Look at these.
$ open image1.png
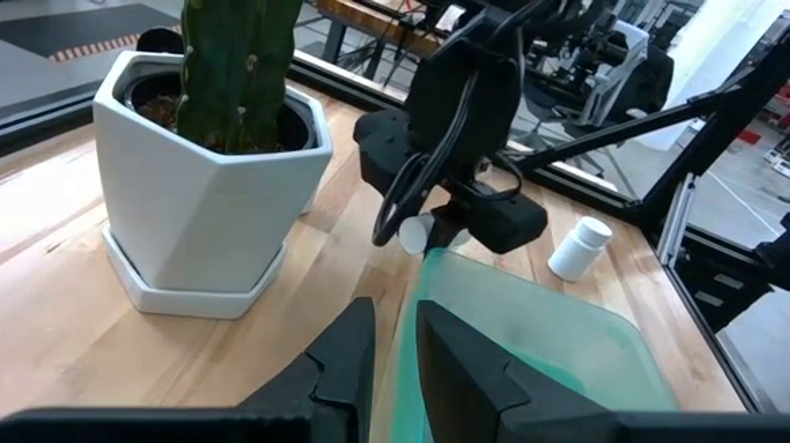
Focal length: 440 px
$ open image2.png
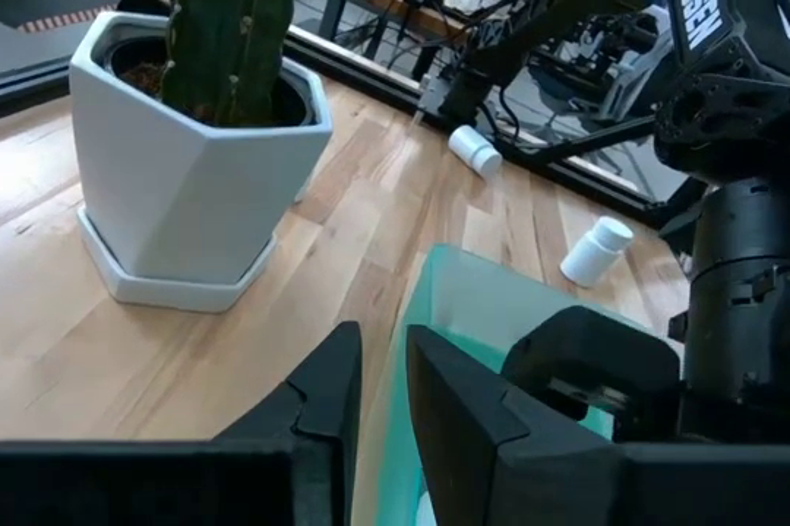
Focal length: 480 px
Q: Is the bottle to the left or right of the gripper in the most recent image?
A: Right.
